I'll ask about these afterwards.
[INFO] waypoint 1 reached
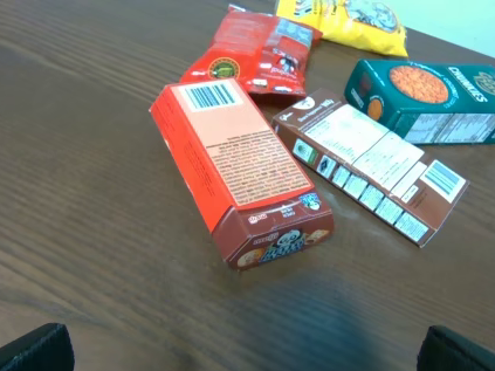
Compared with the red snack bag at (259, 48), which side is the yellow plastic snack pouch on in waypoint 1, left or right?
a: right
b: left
a
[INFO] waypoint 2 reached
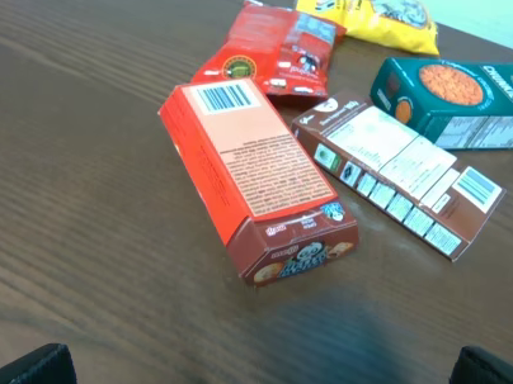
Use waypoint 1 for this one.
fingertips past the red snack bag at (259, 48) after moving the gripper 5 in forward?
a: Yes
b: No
b
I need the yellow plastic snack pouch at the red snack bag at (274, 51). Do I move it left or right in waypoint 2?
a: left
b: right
a
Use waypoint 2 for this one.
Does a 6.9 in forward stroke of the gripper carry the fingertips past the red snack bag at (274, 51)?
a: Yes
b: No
b
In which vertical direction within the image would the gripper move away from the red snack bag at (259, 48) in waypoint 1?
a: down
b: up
a
